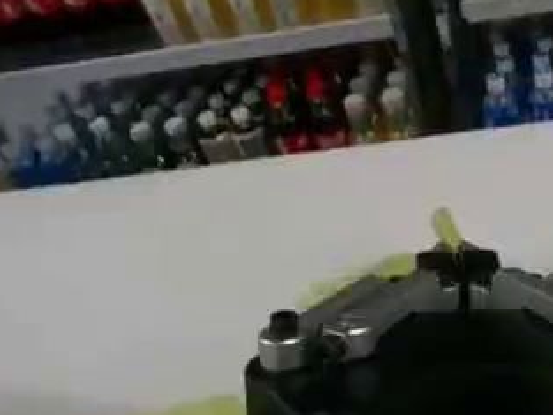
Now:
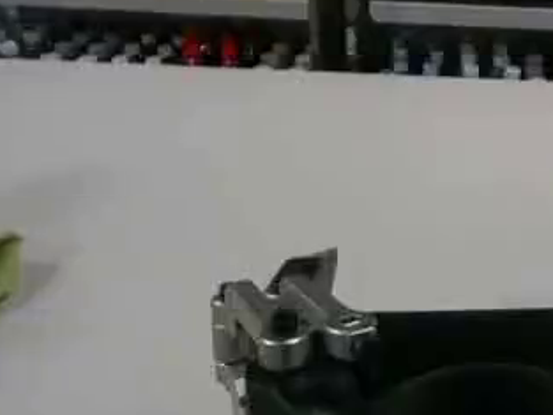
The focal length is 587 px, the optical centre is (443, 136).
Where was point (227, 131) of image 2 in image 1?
[328, 262]
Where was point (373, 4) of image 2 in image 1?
[464, 3]
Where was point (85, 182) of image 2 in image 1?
[153, 394]
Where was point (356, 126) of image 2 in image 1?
[502, 223]
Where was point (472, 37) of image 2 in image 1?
out of view
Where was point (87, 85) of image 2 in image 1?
[152, 209]
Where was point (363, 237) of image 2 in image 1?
out of view
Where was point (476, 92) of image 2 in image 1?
out of view
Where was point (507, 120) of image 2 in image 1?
out of view
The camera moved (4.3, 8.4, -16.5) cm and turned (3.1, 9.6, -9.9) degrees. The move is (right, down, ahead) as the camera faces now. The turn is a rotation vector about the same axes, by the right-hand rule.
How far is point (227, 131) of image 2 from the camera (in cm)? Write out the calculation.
Match in image 1: (328, 262)
Lens distortion: small
Corrected for the turn = (328, 262) rotated by (-3.1, -9.6, 9.9) degrees = (195, 271)
Shift in y = 271 - 131 = 140 px
Pixels from centre = 271 - 136 = 135 px
Depth = (focal length · move down - pixels from centre · move ahead) / shift = (587 · 8.4 - 135 · (-16.5)) / 140 = (4930.8 - (-2227.5)) / 140 = 7158.3 / 140 = 51.1 cm
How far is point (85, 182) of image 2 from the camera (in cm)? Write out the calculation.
Match in image 1: (153, 394)
Lens distortion: small
Corrected for the turn = (153, 394) rotated by (-3.1, -9.6, 9.9) degrees = (-42, 394)
Shift in y = 394 - 182 = 212 px
Pixels from centre = 394 - 136 = 258 px
Depth = (focal length · move down - pixels from centre · move ahead) / shift = (587 · 8.4 - 258 · (-16.5)) / 212 = (4930.8 - (-4257)) / 212 = 9187.8 / 212 = 43.3 cm
